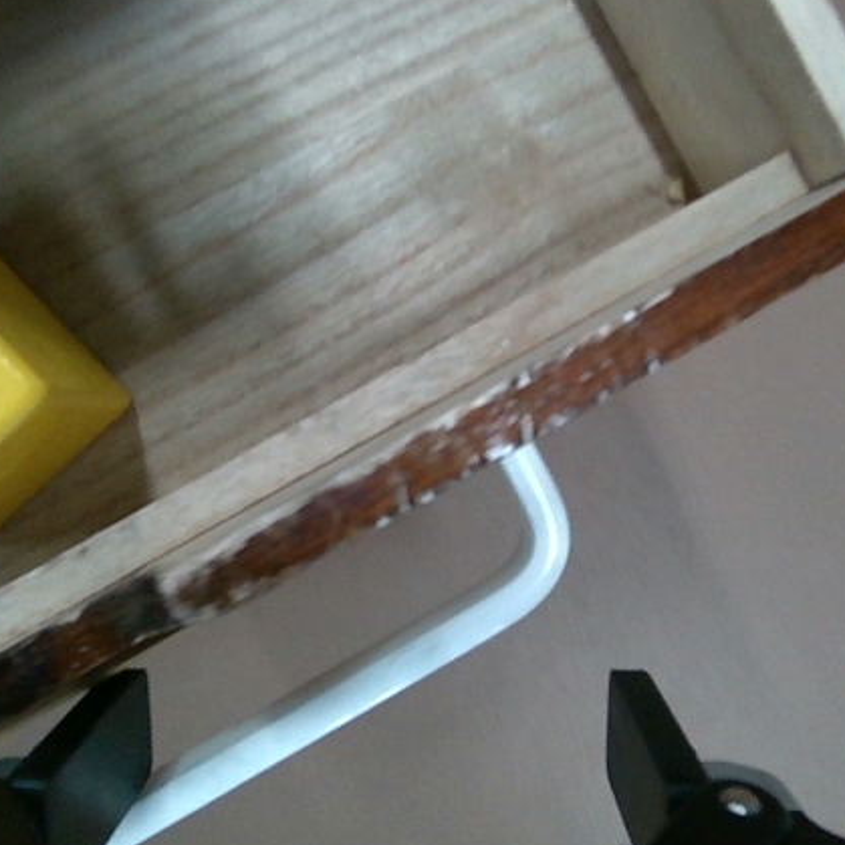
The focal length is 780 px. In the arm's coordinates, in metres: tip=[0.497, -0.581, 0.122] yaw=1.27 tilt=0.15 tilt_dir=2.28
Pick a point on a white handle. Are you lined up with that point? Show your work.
White handle: pixel (382, 674)
Where the gripper would land: (373, 596)
Gap right in the picture ≈ 0.001 m
Gap up in the picture ≈ 0.012 m (measured in the arm's xy plane; from this camera angle, the point appears below the landing spot)
Picture right, in the arm's axes = (cos(yaw), sin(yaw)) = (cos(1.27), sin(1.27)) = (0.296, 0.955)
Picture up, in the arm's axes = (-sin(yaw), cos(yaw)) = (-0.955, 0.296)
Move = gap right * picture right + gap up * picture up = 0.001 * (0.296, 0.955) + 0.012 * (-0.955, 0.296) = (-0.011, 0.005) m
Target = tip + move = (0.497, -0.581) + (-0.011, 0.005) = (0.486, -0.576) m
Length of the move = sqrt((-0.011)^2 + 0.005^2) = 0.012 m
Lined up (within 0.02 m)? 0.012 < 0.02, so yes
